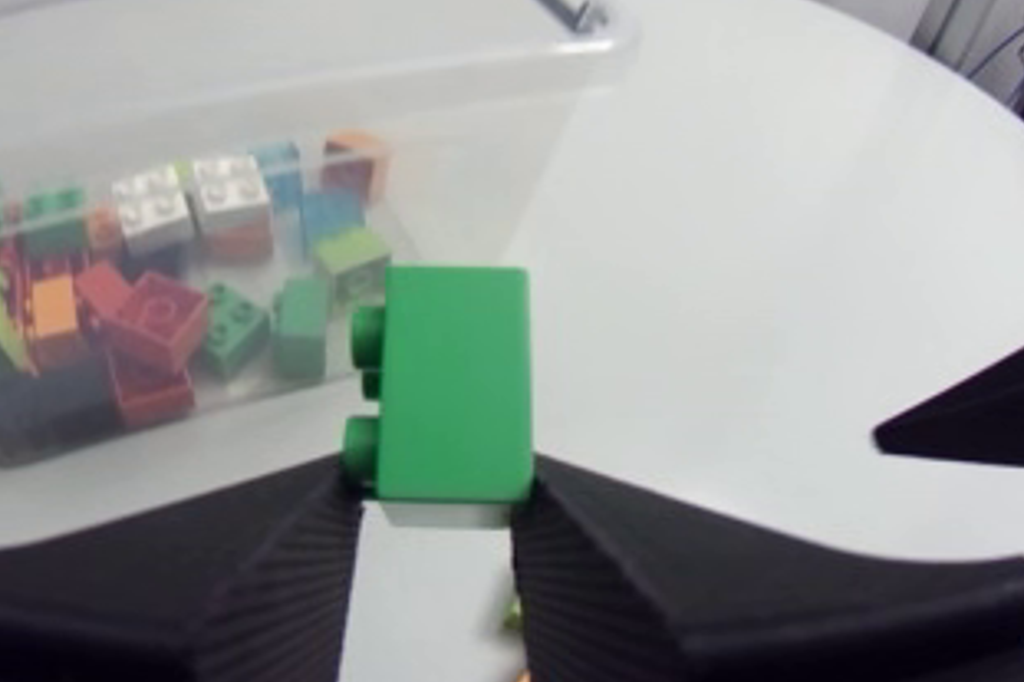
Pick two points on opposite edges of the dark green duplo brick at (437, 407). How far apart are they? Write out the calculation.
Actual size ≈ 3.4 cm
Edges: (435, 507), (442, 270)
Apparent size = sqrt((442 - 435)^2 + (507 - 270)^2) = 237 px
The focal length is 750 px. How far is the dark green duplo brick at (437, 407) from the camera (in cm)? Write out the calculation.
Depth = focal length * actual size / apparent size = 750 * 3.4 / 237 = 10.8 cm
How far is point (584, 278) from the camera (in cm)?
39.0
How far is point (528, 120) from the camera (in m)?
0.239
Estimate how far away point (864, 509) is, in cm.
30.8
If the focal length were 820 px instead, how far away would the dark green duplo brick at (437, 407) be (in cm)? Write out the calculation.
Depth = focal length * actual size / apparent size = 820 * 3.4 / 237 = 11.8 cm
